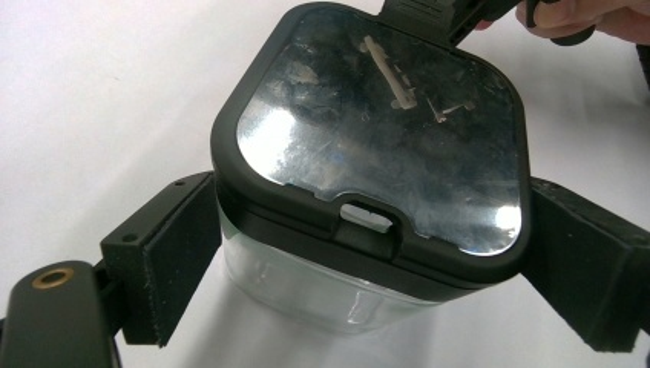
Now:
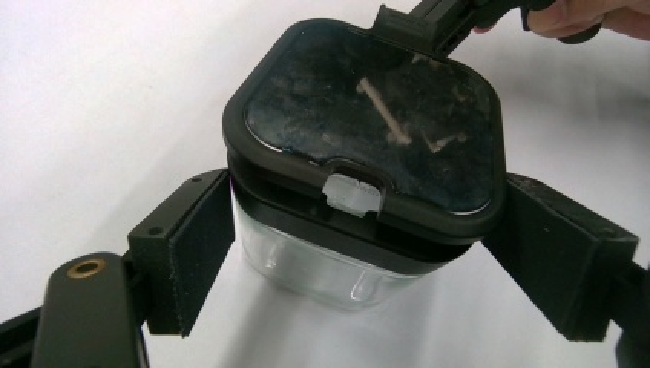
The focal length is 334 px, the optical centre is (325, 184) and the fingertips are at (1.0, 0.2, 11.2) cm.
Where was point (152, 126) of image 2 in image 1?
[119, 124]
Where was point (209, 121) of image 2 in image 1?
[187, 121]
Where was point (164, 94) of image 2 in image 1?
[133, 87]
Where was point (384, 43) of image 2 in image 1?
[394, 34]
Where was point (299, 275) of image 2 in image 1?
[292, 297]
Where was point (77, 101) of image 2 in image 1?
[26, 93]
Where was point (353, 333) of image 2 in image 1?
[350, 360]
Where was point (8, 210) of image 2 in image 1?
out of view
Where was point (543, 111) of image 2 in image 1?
[536, 114]
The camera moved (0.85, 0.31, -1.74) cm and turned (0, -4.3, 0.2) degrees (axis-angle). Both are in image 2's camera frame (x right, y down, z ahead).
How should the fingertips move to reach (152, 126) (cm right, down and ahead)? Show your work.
Same point in image 1: (119, 124)
Lens distortion: small
With the camera's turn undone = (119, 124) rotated by (0, 4.3, -0.2) degrees = (152, 127)
Disparity in y = 127 − 126 = 1 px, too small to triangulate
Depth ≈ 18.9 cm
Right of the camera = (x − centre x) × depth ÷ focal length = (152 − 325) × 18.9 ÷ 334 = -9.8 cm
Down from the camera = (y − centre y) × depth ÷ focal length = (126 − 184) × 18.9 ÷ 334 = -3.3 cm
From the fingertips = (right, down, depth) − fingertips = (-9.8, -3.3, 18.9) − (1.0, 0.2, 11.2) = (-10.8, -3.5, 7.7) cm
Between the fingers? no
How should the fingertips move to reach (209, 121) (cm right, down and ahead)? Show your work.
Same point in image 1: (187, 121)
Lens distortion: small
With the camera's turn undone = (187, 121) rotated by (0, 4.3, -0.2) degrees = (215, 123)
Disparity in x = 215 − 209 = 6 px, too small to triangulate
Depth ≈ 19.7 cm
Right of the camera = (x − centre x) × depth ÷ focal length = (209 − 325) × 19.7 ÷ 334 = -6.8 cm
Down from the camera = (y − centre y) × depth ÷ focal length = (121 − 184) × 19.7 ÷ 334 = -3.7 cm
From the fingertips = (right, down, depth) − fingertips = (-6.8, -3.7, 19.7) − (1.0, 0.2, 11.2) = (-7.8, -3.9, 8.5) cm
Between the fingers? no
